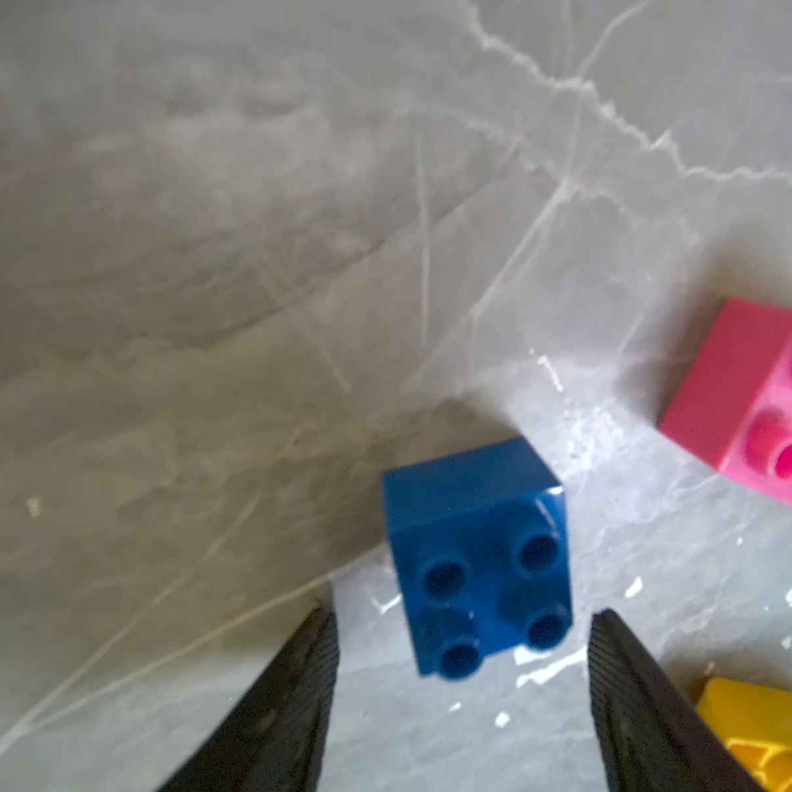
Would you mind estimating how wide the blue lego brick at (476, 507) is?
Roughly 2.9 cm.
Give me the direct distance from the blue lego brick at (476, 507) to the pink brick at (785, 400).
Roughly 6.2 cm.
